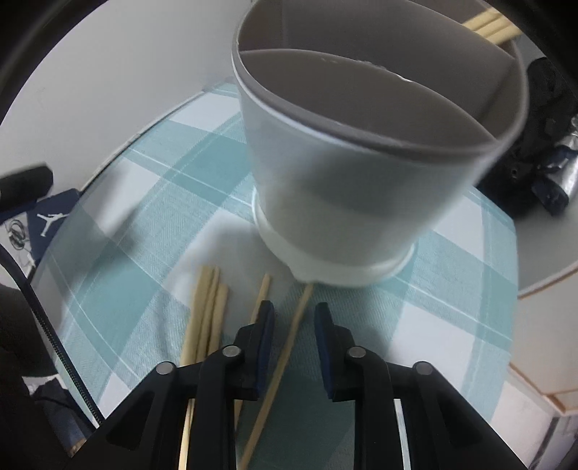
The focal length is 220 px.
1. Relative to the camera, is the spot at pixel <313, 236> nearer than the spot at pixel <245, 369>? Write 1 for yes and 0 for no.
0
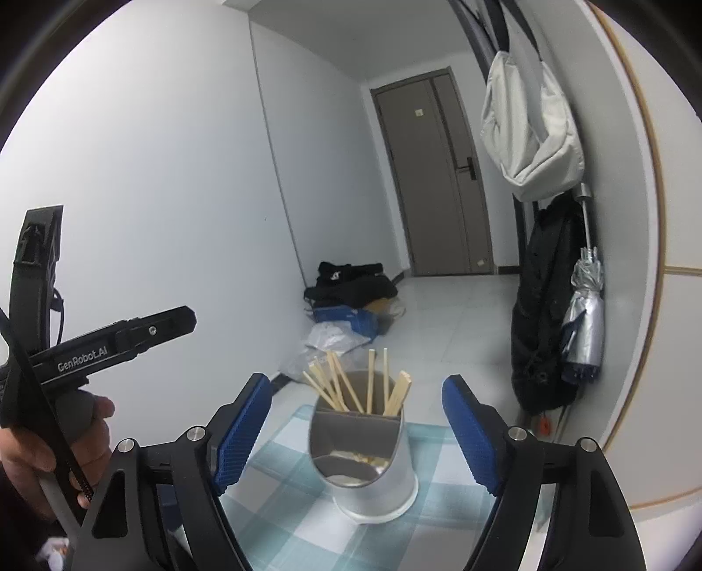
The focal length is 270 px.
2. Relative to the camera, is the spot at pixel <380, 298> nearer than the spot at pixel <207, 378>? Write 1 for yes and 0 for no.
0
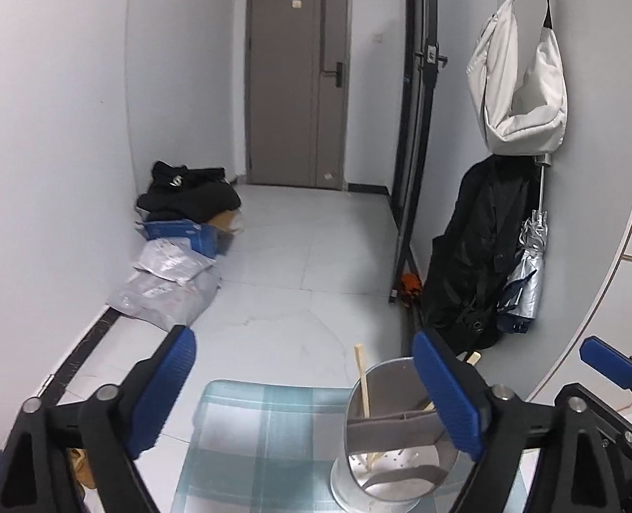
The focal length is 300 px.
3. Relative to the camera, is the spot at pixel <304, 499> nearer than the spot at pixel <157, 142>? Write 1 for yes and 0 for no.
1
